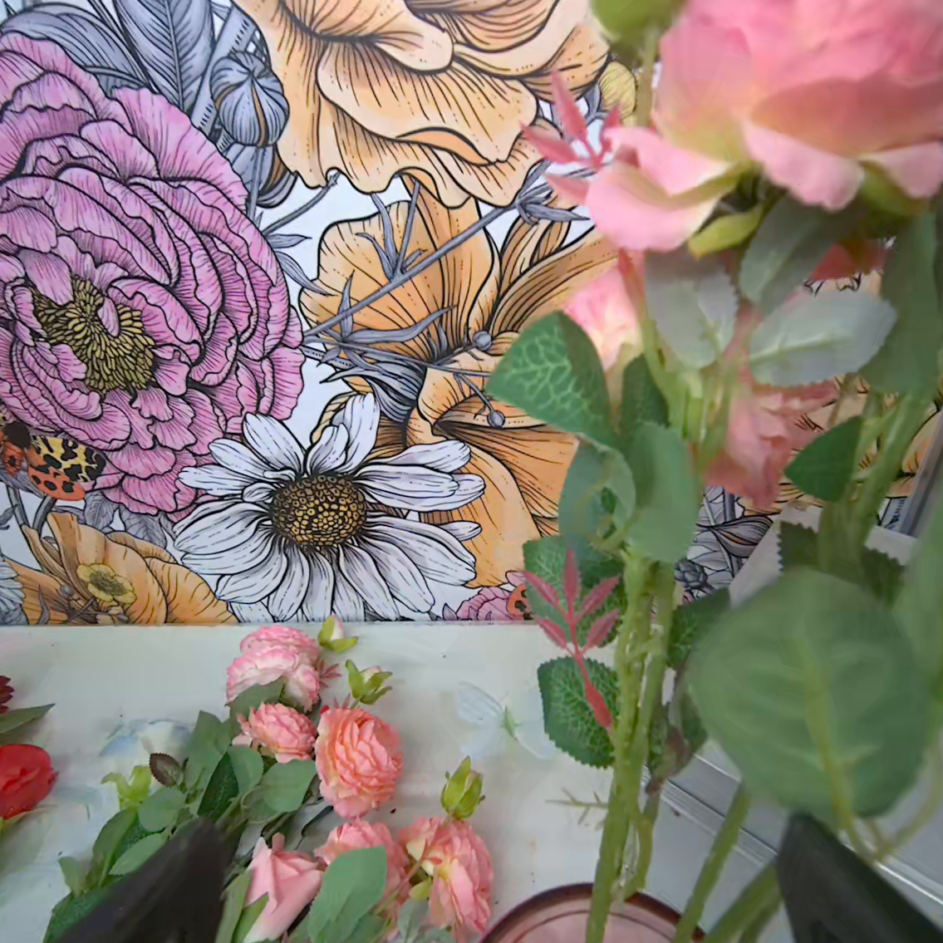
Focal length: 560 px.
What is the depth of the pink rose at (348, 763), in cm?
39.7
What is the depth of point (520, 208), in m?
0.401
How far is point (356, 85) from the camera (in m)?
0.369
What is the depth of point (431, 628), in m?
0.596
